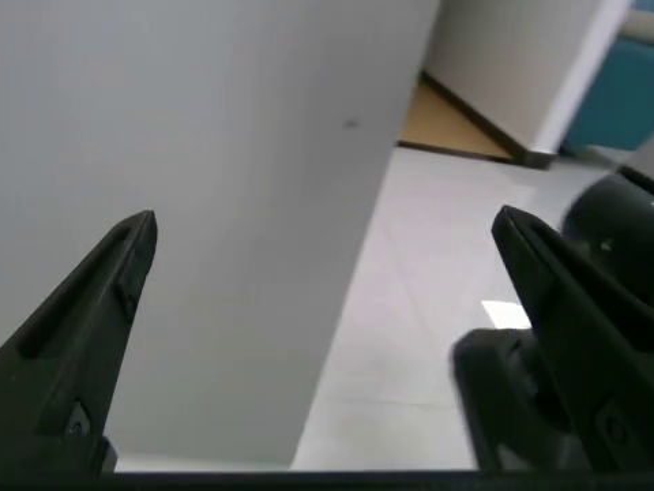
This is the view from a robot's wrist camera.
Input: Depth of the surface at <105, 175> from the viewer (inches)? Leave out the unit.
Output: 15
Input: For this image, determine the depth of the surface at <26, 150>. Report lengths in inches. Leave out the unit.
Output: 14
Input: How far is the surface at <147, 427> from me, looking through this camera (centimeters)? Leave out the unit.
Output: 56
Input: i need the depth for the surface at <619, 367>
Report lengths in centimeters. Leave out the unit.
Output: 9
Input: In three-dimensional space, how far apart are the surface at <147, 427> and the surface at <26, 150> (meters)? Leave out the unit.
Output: 0.38
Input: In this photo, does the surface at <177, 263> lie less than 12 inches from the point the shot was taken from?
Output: no
